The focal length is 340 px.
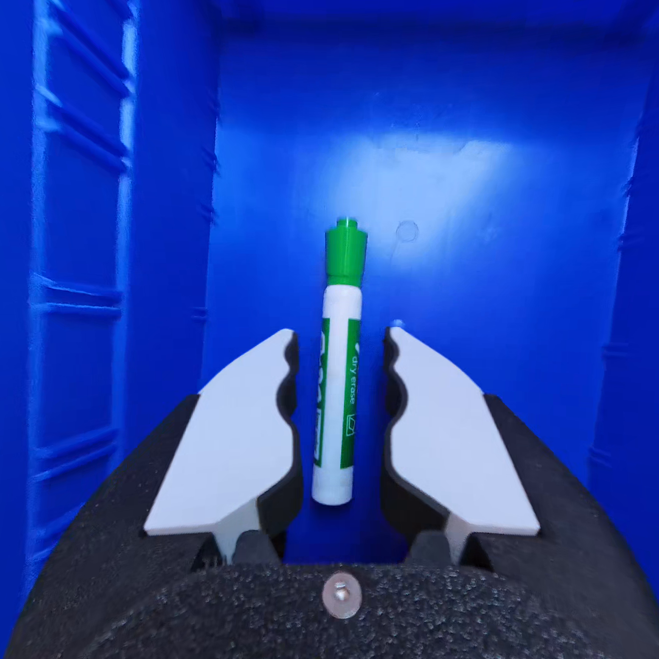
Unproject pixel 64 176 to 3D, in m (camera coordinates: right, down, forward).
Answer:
(-0.072, -0.041, 0.100)

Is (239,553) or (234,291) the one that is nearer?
(239,553)

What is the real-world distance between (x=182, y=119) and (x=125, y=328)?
87mm

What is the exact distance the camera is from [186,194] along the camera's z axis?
151mm

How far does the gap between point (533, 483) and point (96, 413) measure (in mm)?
126

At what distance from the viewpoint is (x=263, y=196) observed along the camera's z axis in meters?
0.167

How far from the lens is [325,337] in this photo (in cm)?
14.5

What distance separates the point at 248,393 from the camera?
0.307 feet

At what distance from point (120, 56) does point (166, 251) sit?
0.197ft

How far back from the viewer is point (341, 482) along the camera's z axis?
0.465 ft

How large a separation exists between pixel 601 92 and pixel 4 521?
0.255 meters

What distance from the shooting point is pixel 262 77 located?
0.548 ft

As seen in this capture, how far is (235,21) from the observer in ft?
0.550

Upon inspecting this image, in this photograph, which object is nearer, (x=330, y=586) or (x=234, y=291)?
(x=330, y=586)

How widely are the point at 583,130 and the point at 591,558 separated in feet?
0.554

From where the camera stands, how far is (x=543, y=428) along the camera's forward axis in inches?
5.85

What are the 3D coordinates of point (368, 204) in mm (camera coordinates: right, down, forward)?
(18, -56, 160)

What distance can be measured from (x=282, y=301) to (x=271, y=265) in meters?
0.018

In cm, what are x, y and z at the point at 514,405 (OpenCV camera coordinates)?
(8.5, 3.5, 15.1)

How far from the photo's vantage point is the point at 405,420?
82mm
